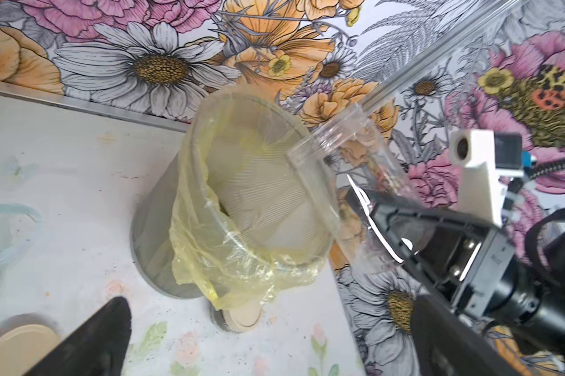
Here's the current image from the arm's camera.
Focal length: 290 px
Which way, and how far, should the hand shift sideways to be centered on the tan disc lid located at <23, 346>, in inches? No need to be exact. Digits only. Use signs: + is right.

-12

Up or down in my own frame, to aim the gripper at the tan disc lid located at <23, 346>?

down

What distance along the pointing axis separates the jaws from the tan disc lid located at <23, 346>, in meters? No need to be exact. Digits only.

0.16

